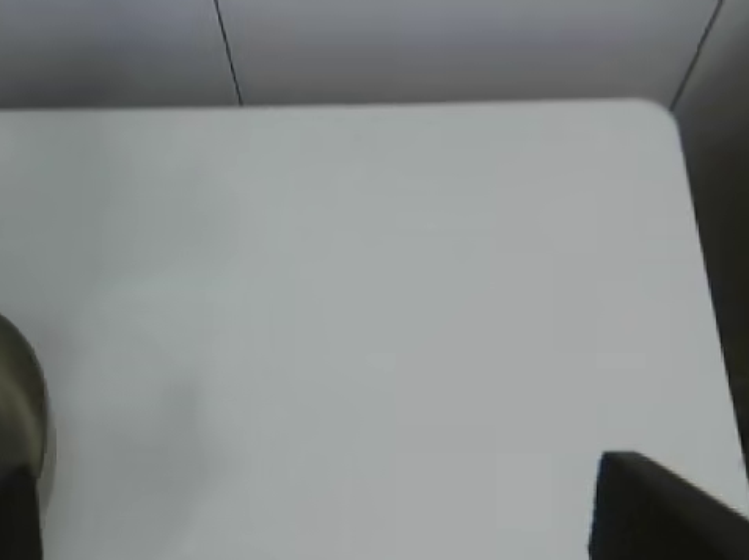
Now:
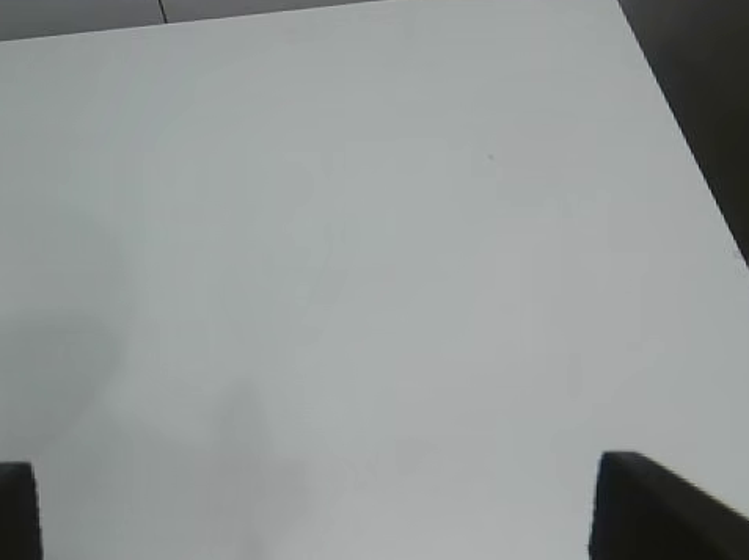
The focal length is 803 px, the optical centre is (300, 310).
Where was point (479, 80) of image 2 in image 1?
[529, 227]
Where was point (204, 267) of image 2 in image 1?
[260, 426]
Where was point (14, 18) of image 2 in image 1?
[89, 75]
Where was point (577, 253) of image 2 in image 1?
[591, 454]
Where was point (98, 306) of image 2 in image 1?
[167, 459]
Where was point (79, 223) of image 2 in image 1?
[151, 360]
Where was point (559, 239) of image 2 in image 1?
[577, 435]
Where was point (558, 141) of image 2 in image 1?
[592, 316]
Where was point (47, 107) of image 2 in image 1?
[123, 210]
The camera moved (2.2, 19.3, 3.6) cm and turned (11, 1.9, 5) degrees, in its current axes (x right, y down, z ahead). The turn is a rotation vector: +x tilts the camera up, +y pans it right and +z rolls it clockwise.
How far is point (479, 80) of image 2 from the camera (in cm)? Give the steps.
In image 1: (529, 227)
Lens distortion: small
With the camera's turn undone = (529, 227) rotated by (-11, -1.9, -5) degrees = (498, 363)
Disparity in y = 363 - 80 = 283 px
Pixels from centre = 363 - 310 = 53 px
Depth = (focal length · move down - pixels from centre · move ahead) / disparity = (803 · 19.3 - 53 · 3.6) / 283 = (15497.9 - 190.8) / 283 = 15307.1 / 283 = 54.1 cm
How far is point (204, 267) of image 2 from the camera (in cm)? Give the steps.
In image 1: (260, 426)
Lens distortion: small
With the camera's turn undone = (260, 426) rotated by (-11, -1.9, -5) degrees = (248, 595)
Disparity in y = 595 - 267 = 328 px
Pixels from centre = 595 - 310 = 285 px
Depth = (focal length · move down - pixels from centre · move ahead) / disparity = (803 · 19.3 - 285 · 3.6) / 328 = (15497.9 - 1026) / 328 = 14471.9 / 328 = 44.1 cm
